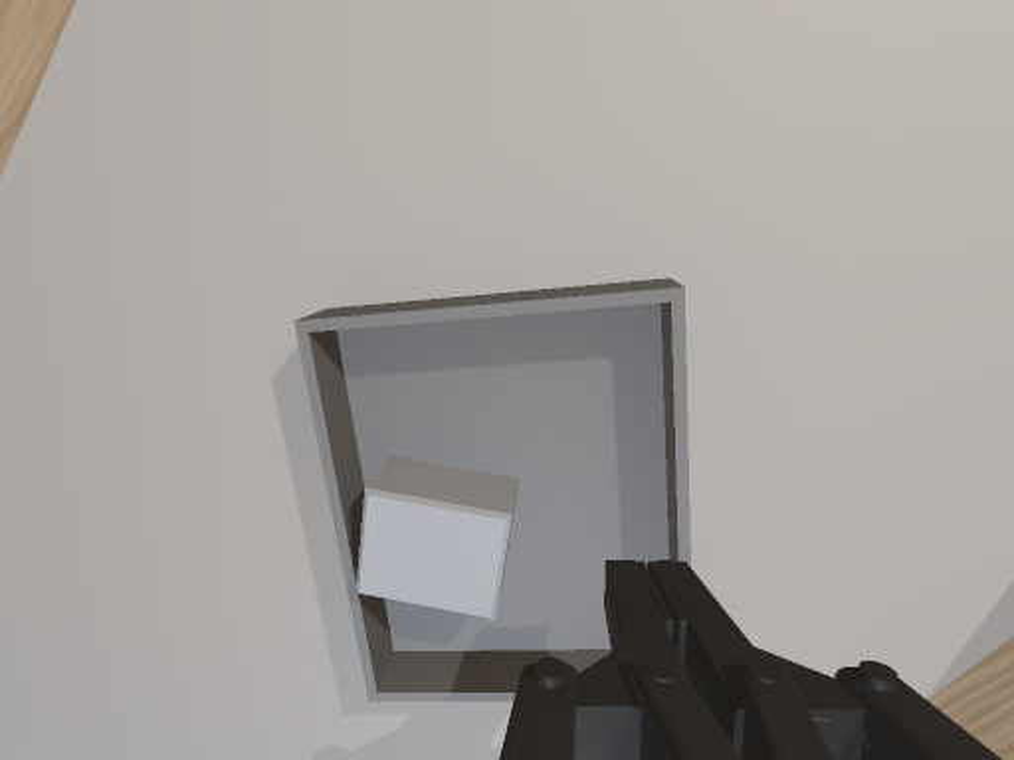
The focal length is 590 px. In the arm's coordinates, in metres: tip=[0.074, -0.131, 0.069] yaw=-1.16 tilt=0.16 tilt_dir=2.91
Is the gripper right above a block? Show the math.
Block: at (436, 535)
Going straight down, the gripper lands at: (626, 493)
Error right in the image ~ -0.047 m
Error up in the image ~ -0.003 m
Image right, in the arm's axes = (cos(yaw), sin(yaw)) = (cos(-1.16), sin(-1.16)) = (0.399, -0.917)
Image up, in the arm's axes = (-sin(yaw), cos(yaw)) = (0.917, 0.399)
Move = error right * image right + error up * image up = -0.047 * (0.399, -0.917) + (-0.003) * (0.917, 0.399) = (-0.022, 0.042) m
Goal = tip + move = (0.074, -0.131) + (-0.022, 0.042) = (0.052, -0.089) m
Distance to move = sqrt((-0.022)**2 + 0.042**2) = 0.047 m
Lined up (within 0.02 m)? 0.047 >= 0.02, so no
